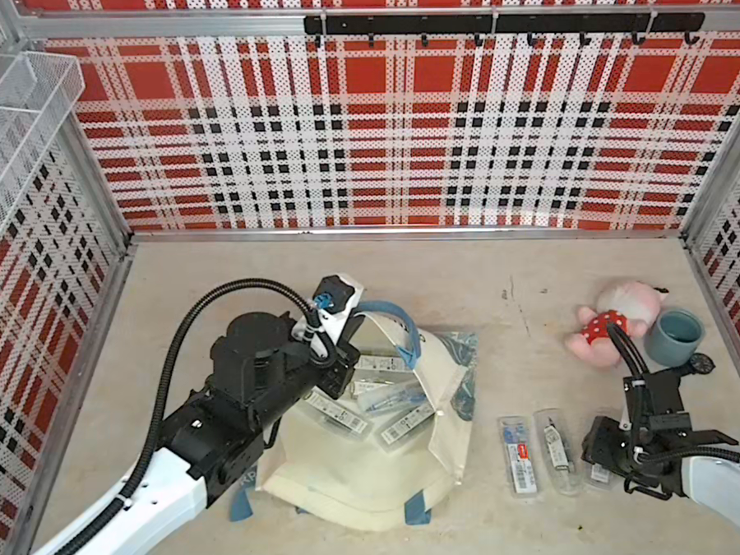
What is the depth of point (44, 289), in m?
1.020
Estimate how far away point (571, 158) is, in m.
1.161
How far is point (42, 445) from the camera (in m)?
1.000
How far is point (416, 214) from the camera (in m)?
1.280
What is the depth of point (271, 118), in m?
1.083
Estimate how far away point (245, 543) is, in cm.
85.4
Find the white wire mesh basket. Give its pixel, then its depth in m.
(28, 112), 0.792 m
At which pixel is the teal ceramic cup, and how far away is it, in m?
(678, 333), 1.033 m
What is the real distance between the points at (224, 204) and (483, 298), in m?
0.559
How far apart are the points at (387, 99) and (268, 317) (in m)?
0.604
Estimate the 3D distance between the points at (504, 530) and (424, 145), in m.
0.685
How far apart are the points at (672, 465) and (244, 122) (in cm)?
86.6
